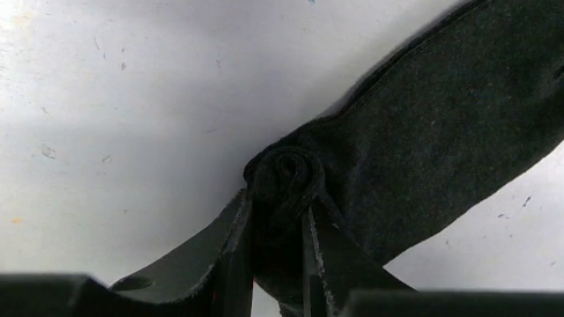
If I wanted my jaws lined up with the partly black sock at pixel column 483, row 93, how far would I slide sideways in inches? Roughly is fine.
right 3 in
